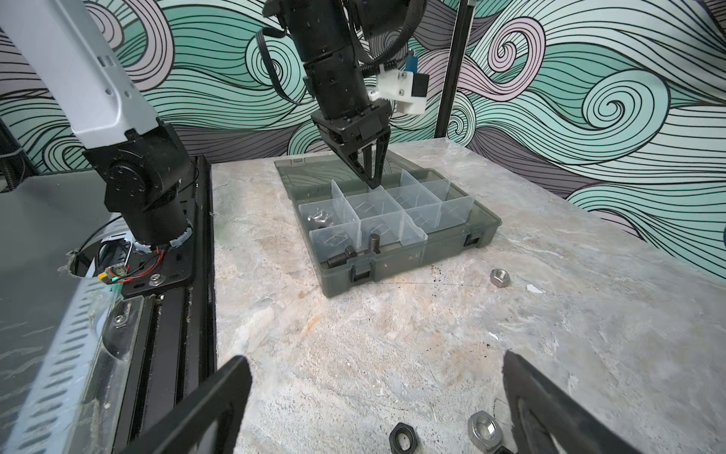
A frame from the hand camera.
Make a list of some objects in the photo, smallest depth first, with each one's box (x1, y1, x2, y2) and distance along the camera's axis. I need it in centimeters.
- black hex nut: [389, 422, 418, 454]; 21.5 cm
- gray plastic organizer box: [275, 151, 501, 297]; 36.7 cm

